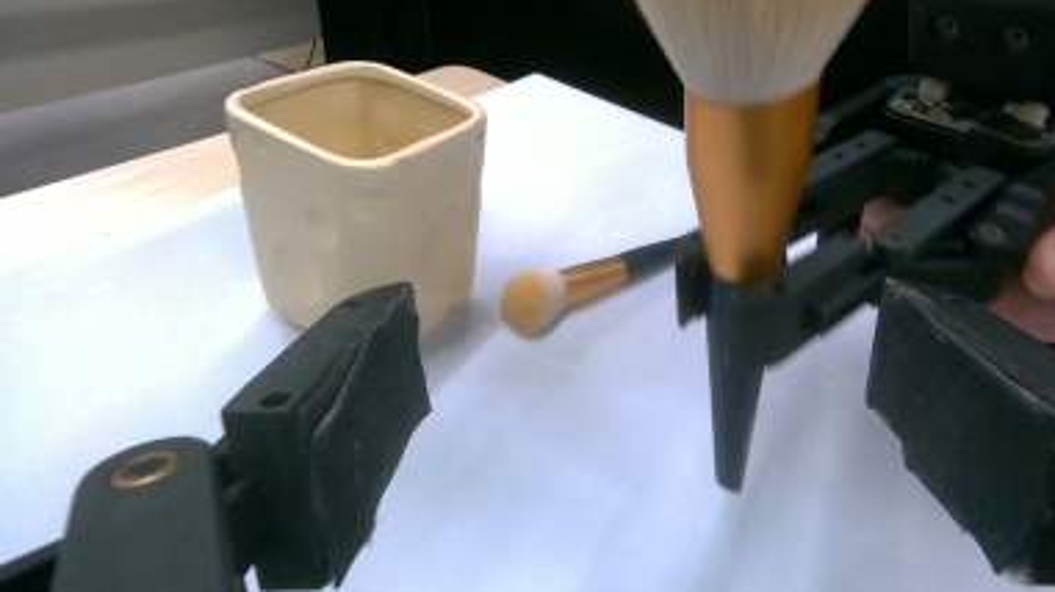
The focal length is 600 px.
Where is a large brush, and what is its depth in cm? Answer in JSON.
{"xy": [749, 6], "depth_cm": 10.5}
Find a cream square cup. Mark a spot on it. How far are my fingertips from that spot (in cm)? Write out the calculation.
Where the fingertips would meet: at (642, 311), depth ≈ 11.2 cm
Cream square cup: at (355, 139), depth ≈ 29.5 cm
Forward = object depth - fingertip depth = 29.5 - 11.2 = 18.3 cm
Right of the fingertips ≈ -12.4 cm
Down from the fingertips ≈ -7.4 cm
Straight-line distance = √(forward² + right² + down²) = √(18.3² + (-12.4)² + (-7.4)²) = 23.3 cm
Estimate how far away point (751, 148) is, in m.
0.124
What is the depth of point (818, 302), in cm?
14.5
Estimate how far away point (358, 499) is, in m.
0.076
